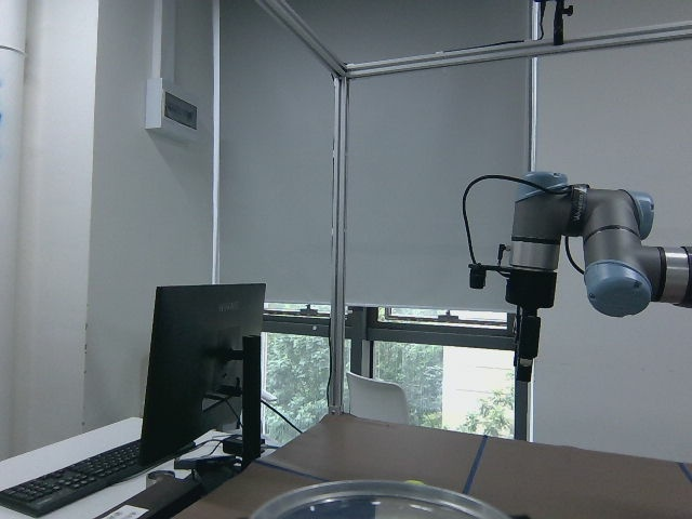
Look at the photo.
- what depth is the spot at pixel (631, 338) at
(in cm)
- 213.8 cm
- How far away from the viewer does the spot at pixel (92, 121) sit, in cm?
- 206.7 cm
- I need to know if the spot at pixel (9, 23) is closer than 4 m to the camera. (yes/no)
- yes
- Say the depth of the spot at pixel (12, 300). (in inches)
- 83.8 in
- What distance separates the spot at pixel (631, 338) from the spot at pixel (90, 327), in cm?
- 228.0 cm
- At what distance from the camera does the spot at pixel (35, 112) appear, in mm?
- 2145 mm
